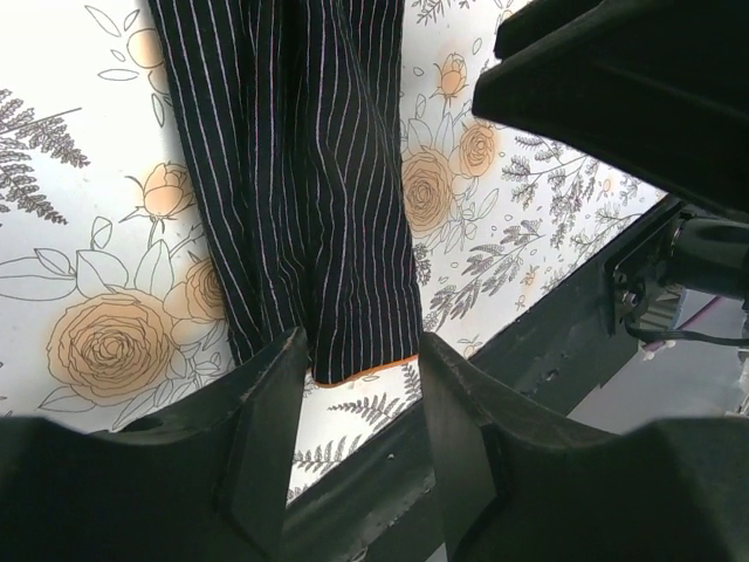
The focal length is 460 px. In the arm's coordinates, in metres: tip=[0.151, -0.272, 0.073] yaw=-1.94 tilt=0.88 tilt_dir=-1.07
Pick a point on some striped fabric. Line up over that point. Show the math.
Striped fabric: pixel (284, 84)
Spot straight below the gripper: (329, 325)
Offset right in the image ≈ -0.007 m
Offset up in the image ≈ 0.081 m
Image right, in the arm's axes = (cos(yaw), sin(yaw)) = (cos(-1.94), sin(-1.94)) = (-0.361, -0.933)
Image up, in the arm's axes = (-sin(yaw), cos(yaw)) = (0.933, -0.361)
Move = offset right × image right + offset up × image up = -0.007 × (-0.361, -0.933) + 0.081 × (0.933, -0.361) = (0.078, -0.023) m
New position = tip + move = (0.151, -0.272) + (0.078, -0.023) = (0.229, -0.295) m
Distance to move = √(0.078² + (-0.023)²) = 0.081 m
Lined up to begin with (within 0.02 m)? 0.081 ≥ 0.02, so no
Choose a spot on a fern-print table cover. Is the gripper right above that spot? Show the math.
Fern-print table cover: pixel (112, 324)
Spot straight below the gripper: (329, 325)
Offset right in the image ≈ -0.063 m
Offset up in the image ≈ 0.002 m
Image right, in the arm's axes = (cos(yaw), sin(yaw)) = (cos(-1.94), sin(-1.94)) = (-0.361, -0.933)
Image up, in the arm's axes = (-sin(yaw), cos(yaw)) = (0.933, -0.361)
Move = offset right × image right + offset up × image up = -0.063 × (-0.361, -0.933) + 0.002 × (0.933, -0.361) = (0.025, 0.058) m
New position = tip + move = (0.151, -0.272) + (0.025, 0.058) = (0.176, -0.214) m
Distance to move = √(0.025² + 0.058²) = 0.063 m
Lined up (within 0.02 m)? 0.063 ≥ 0.02, so no
